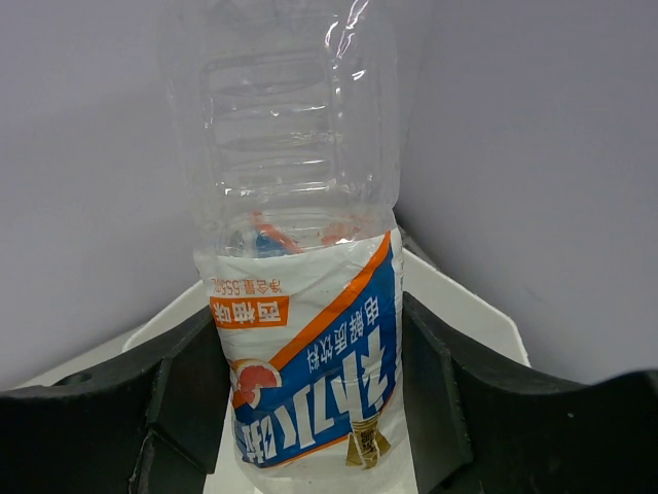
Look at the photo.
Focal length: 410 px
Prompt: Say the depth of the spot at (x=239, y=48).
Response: The depth is 34.6 cm.

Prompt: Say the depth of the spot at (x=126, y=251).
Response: The depth is 43.9 cm.

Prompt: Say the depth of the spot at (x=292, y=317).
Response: The depth is 10.4 cm.

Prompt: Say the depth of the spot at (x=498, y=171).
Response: The depth is 43.5 cm.

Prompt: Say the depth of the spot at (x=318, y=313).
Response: The depth is 10.4 cm.

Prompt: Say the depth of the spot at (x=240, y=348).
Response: The depth is 9.5 cm.

